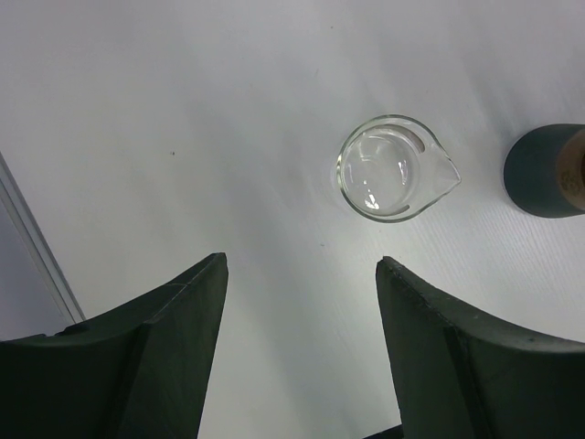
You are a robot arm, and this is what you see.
Q1. pixel (x=197, y=241) or pixel (x=16, y=235) nearer to camera
A1. pixel (x=197, y=241)

Q2. Looking at this photo, what's the depth of pixel (x=330, y=401)? Measure in centimeters. Round it.
A2. 40

Q3. Can you tell if pixel (x=269, y=157) is closer to the camera than pixel (x=52, y=298)?
A3. Yes

Q4. What's the depth of pixel (x=210, y=166) in this frame? Measure in centimeters. Round it.
A4. 39

Q5. Checking: how far is pixel (x=306, y=67) from my camera right now? Measure in centimeters. Round it.
A5. 37

